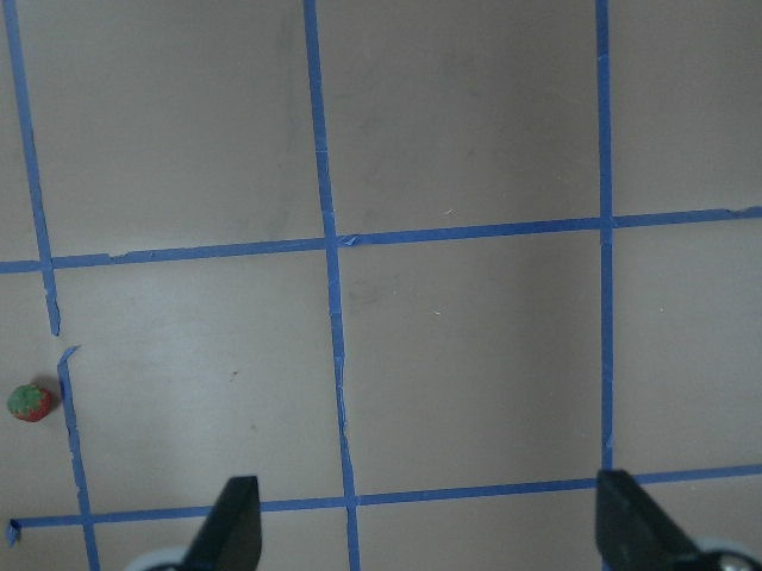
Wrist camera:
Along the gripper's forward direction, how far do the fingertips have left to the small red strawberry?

11.5 in

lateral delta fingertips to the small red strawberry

12.2 in to the left

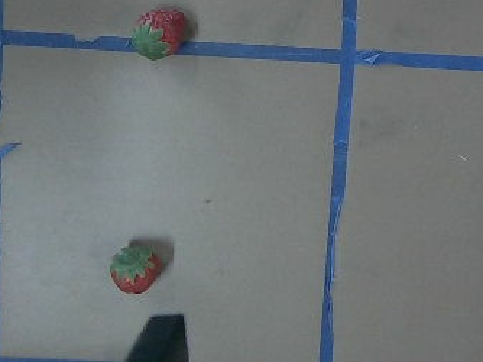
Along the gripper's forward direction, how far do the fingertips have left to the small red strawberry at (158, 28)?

11.1 in

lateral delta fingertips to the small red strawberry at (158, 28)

5.1 in to the left

